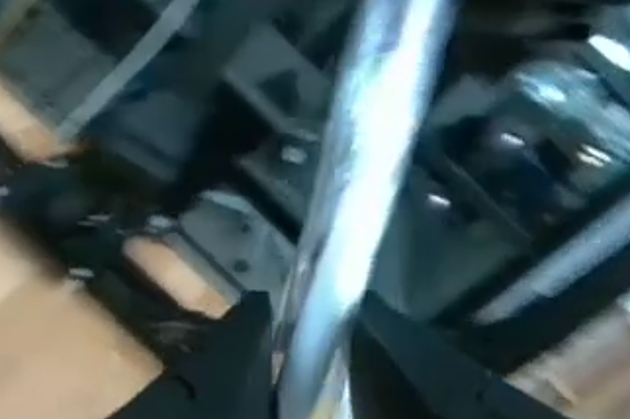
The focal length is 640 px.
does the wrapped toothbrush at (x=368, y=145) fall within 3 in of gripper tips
yes

